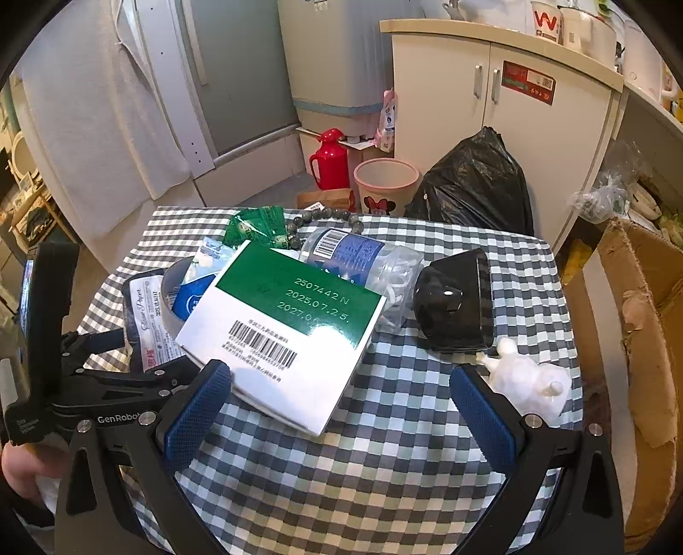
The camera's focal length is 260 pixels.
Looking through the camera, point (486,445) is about 6.9 cm away.
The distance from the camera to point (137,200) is 83.0 cm.
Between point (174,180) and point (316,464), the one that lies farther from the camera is point (174,180).
